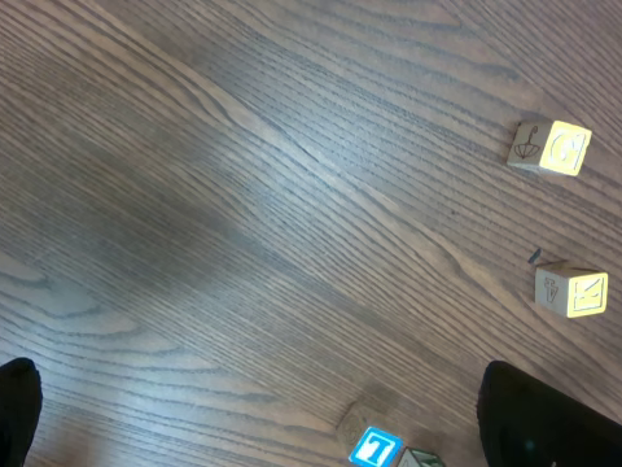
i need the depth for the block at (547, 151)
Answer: About 267 millimetres.
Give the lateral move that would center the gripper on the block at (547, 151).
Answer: Right: 188 millimetres.
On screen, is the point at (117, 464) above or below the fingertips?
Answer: Below.
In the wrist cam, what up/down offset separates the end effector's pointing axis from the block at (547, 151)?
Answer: Up: 3 millimetres.
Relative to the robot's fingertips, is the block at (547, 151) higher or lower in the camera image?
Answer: Higher.
